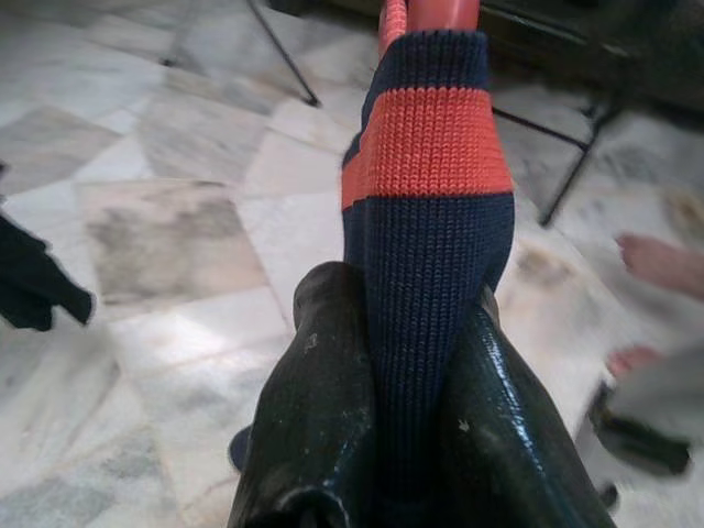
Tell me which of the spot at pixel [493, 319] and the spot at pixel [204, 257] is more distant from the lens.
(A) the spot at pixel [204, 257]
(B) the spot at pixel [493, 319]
A
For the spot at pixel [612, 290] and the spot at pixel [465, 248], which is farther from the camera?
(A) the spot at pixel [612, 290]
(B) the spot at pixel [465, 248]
A
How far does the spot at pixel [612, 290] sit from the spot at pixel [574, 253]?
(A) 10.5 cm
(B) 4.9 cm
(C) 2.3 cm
A
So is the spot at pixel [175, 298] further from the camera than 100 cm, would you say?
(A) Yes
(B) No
B
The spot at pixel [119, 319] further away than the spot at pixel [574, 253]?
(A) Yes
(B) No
B
